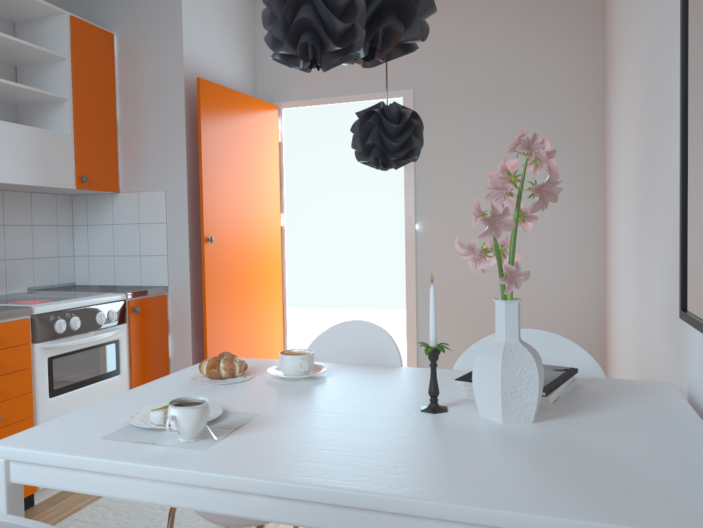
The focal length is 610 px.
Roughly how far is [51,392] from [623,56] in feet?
9.47

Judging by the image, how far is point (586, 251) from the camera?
3.61 metres

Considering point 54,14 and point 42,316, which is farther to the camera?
point 54,14

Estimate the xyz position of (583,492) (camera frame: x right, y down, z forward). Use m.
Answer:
(0.36, 0.34, 0.88)

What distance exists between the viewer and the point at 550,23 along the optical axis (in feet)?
11.9

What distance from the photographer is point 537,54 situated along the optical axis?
3.66m

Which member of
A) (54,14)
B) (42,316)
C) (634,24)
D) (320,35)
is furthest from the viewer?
(54,14)

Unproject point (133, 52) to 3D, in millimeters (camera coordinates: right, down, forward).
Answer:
(-1157, -1183, 3524)

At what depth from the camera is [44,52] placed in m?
3.10

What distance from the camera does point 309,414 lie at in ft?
4.20

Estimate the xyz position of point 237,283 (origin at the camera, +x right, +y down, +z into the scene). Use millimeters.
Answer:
(-582, 161, 3713)

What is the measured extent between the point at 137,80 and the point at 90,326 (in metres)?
1.50

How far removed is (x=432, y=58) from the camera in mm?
3863

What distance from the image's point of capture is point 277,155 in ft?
13.6

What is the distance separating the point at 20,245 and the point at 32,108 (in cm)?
75

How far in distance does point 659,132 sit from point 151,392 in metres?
1.60

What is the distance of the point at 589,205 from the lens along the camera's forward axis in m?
3.60

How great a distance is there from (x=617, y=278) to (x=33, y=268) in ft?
10.1

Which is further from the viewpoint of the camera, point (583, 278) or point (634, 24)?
point (583, 278)

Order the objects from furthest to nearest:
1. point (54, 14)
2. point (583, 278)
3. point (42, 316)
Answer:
point (583, 278), point (54, 14), point (42, 316)

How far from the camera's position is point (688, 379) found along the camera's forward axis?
1.43 meters

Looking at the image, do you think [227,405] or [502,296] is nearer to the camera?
[502,296]

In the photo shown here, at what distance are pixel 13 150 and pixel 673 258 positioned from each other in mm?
2783
